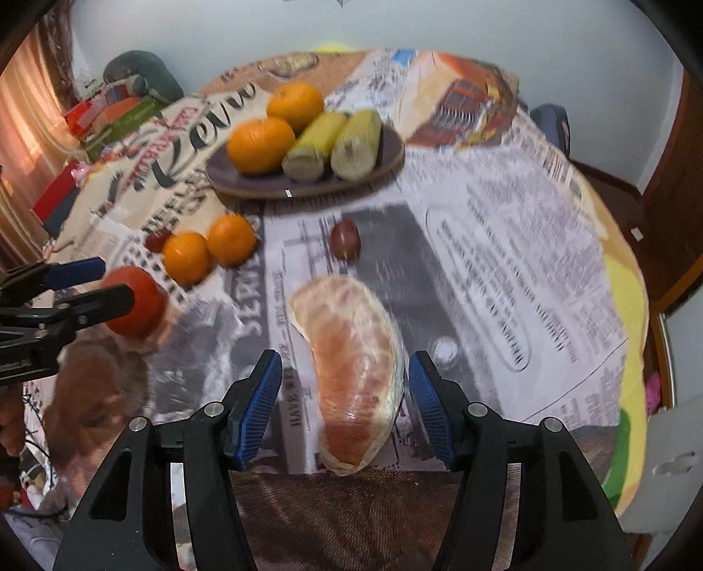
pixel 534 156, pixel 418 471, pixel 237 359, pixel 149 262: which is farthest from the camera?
pixel 534 156

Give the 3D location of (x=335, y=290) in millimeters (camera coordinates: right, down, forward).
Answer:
(-4, 0, 142)

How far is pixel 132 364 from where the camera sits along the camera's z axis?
0.434 ft

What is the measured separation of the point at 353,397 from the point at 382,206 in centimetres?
14.1

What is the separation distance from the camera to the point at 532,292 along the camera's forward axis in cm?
14.1

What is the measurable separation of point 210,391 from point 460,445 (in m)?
0.124

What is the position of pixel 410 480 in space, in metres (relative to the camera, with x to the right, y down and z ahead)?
(0.032, 0.089, 0.102)

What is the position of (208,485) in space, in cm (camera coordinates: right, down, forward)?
(-3.1, 4.5, 4.5)

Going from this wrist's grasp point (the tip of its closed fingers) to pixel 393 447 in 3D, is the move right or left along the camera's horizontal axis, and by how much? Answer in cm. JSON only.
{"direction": "right", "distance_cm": 2.3}

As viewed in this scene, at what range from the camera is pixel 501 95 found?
0.313 metres

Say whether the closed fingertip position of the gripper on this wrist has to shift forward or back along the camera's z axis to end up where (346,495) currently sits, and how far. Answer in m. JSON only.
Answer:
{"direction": "back", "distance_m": 0.031}

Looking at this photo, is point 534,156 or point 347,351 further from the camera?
point 534,156

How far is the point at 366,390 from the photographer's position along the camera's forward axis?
0.118m

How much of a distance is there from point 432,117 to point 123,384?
0.405 m

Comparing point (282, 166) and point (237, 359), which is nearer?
point (237, 359)

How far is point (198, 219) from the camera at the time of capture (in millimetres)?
212

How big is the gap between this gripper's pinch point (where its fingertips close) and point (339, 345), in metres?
0.010

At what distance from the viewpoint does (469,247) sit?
0.168m

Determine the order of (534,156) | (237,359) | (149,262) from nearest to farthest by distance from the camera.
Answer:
(237,359) → (149,262) → (534,156)

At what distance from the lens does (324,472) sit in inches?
4.16

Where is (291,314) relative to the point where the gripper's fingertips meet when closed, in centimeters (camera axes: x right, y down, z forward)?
(-3.0, -2.3, 2.1)

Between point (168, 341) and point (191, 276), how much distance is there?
46 mm

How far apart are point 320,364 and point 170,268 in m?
0.120

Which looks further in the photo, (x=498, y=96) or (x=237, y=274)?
(x=498, y=96)

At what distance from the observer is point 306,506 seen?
0.094m

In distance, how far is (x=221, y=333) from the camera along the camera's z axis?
5.69 inches

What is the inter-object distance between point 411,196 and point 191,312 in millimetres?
182
